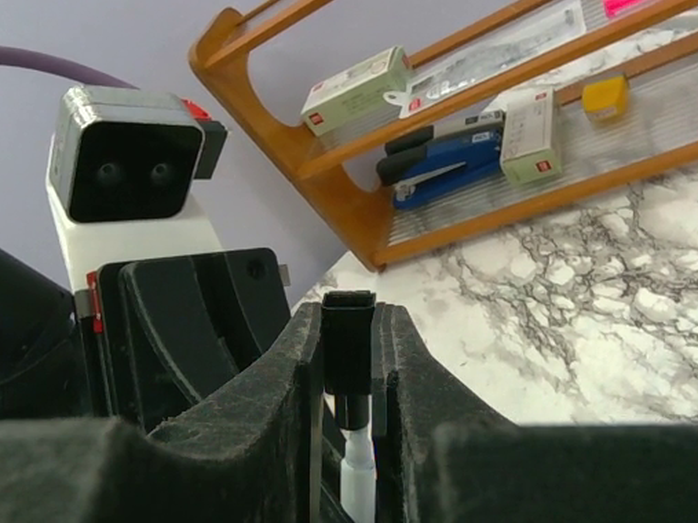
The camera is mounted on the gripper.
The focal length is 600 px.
What's the distance to the spot at pixel [536, 103] from the camera position? In meters, please. A rough figure will do. around 0.63 m
The spot at pixel [125, 194] — depth? In meters, please. A rough figure will do. around 0.21 m
Q: distance between the spot at pixel [125, 194] and the spot at pixel [536, 103]? In meters, please. A rough figure will do. around 0.53 m
Who's closer to the camera, the spot at pixel [157, 514] or the spot at pixel [559, 295]? the spot at pixel [157, 514]
The spot at pixel [24, 196] is it farther from camera than the spot at pixel [300, 490]? Yes or no? yes
What is the distance between the spot at pixel [24, 196] and the spot at pixel [559, 295], measured point to point? In meters, please. A rough figure will do. around 0.53 m
What depth would a depth sensor at the camera report for the spot at pixel [304, 244]? In meters, please. A rough figure will do. around 0.78 m
